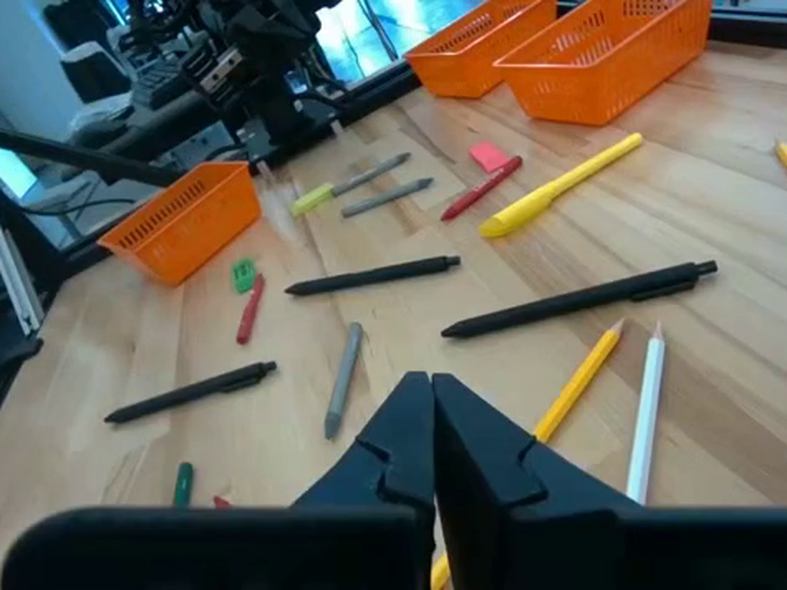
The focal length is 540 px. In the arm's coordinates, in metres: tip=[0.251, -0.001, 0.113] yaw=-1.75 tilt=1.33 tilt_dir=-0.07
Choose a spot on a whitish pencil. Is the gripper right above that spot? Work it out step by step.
Whitish pencil: at (646, 406)
Going straight down, the gripper lands: below the image
Offset right in the image ≈ 0.056 m
Offset up in the image ≈ 0.080 m
Image right, in the arm's axes = (cos(yaw), sin(yaw)) = (cos(-1.75), sin(-1.75)) = (-0.178, -0.984)
Image up, in the arm's axes = (-sin(yaw), cos(yaw)) = (0.984, -0.178)
Move = offset right * image right + offset up * image up = 0.056 * (-0.178, -0.984) + 0.080 * (0.984, -0.178) = (0.069, -0.069) m
Target = tip + move = (0.251, -0.001) + (0.069, -0.069) = (0.320, -0.070) m
Length of the move = sqrt(0.069^2 + (-0.069)^2) = 0.098 m
Lined up (within 0.02 m)? 0.098 >= 0.02, so no
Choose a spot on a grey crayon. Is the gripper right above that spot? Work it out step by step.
Grey crayon: at (340, 380)
Going straight down, the gripper lands: below the image
Offset right in the image ≈ -0.093 m
Offset up in the image ≈ 0.154 m
Image right, in the arm's axes = (cos(yaw), sin(yaw)) = (cos(-1.75), sin(-1.75)) = (-0.178, -0.984)
Image up, in the arm's axes = (-sin(yaw), cos(yaw)) = (0.984, -0.178)
Move = offset right * image right + offset up * image up = -0.093 * (-0.178, -0.984) + 0.154 * (0.984, -0.178) = (0.168, 0.064) m
Target = tip + move = (0.251, -0.001) + (0.168, 0.064) = (0.419, 0.063) m
Length of the move = sqrt(0.168^2 + 0.064^2) = 0.180 m
Lined up (within 0.02 m)? 0.180 >= 0.02, so no
